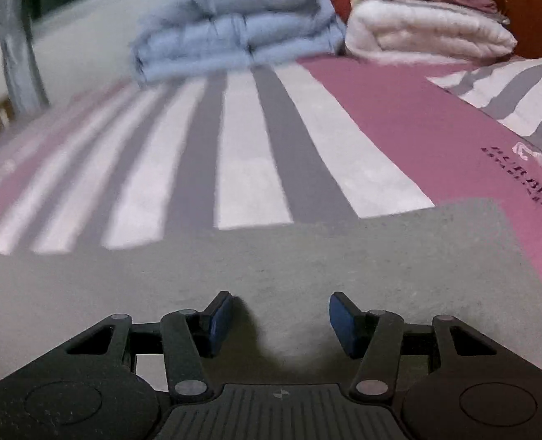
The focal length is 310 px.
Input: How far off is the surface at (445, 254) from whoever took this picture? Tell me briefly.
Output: Looks like 18.0 centimetres.
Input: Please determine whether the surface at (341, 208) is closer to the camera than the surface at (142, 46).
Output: yep
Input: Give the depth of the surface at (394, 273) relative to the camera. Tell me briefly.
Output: Maybe 17.9 centimetres.
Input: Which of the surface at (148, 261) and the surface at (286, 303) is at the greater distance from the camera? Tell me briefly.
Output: It's the surface at (148, 261).
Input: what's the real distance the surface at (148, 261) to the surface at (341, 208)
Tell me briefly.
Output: Just about 15.3 centimetres.
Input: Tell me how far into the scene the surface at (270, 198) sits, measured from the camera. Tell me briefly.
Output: Roughly 26.0 centimetres.
